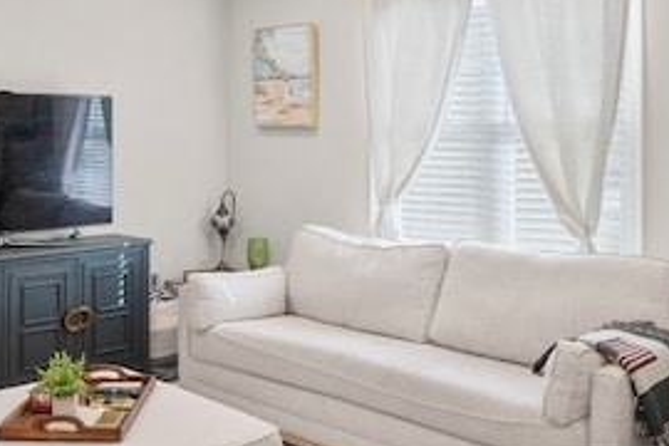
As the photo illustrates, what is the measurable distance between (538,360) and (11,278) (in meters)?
2.51

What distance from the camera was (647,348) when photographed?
290cm

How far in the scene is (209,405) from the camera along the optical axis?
9.17 ft

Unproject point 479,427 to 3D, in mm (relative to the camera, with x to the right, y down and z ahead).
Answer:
(510, 715, 3021)

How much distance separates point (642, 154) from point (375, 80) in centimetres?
156

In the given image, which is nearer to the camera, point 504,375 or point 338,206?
point 504,375

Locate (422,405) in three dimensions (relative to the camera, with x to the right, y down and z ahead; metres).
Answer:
(0.33, 0.68, 3.19)

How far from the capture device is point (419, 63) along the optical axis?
440 cm

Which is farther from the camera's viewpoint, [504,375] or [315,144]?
[315,144]

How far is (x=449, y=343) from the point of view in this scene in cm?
372

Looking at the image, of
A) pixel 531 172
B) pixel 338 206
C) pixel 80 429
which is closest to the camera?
pixel 80 429

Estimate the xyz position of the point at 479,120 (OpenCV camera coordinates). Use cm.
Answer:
(75, -54, 428)

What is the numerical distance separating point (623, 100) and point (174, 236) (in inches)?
113

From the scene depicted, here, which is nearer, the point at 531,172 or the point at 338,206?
the point at 531,172

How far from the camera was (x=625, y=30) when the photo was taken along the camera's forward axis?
3639 millimetres

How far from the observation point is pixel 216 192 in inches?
217

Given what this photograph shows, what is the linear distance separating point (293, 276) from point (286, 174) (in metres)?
1.00

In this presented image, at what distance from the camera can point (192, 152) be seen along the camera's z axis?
5345mm

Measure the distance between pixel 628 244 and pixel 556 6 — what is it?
1.14 metres

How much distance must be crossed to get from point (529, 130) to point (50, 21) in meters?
2.70

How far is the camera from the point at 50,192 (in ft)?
14.4

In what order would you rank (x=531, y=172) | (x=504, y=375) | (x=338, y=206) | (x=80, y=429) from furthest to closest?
1. (x=338, y=206)
2. (x=531, y=172)
3. (x=504, y=375)
4. (x=80, y=429)

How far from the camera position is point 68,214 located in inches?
177
